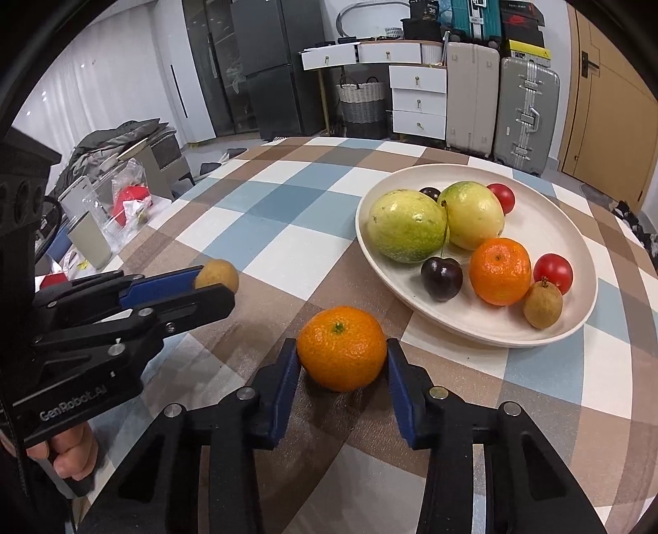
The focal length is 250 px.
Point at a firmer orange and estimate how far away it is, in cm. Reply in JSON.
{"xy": [341, 345], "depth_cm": 10.1}
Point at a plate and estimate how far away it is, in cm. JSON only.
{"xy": [535, 223], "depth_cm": 17.9}
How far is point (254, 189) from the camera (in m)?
0.282
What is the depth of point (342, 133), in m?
1.660
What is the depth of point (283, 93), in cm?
147.2
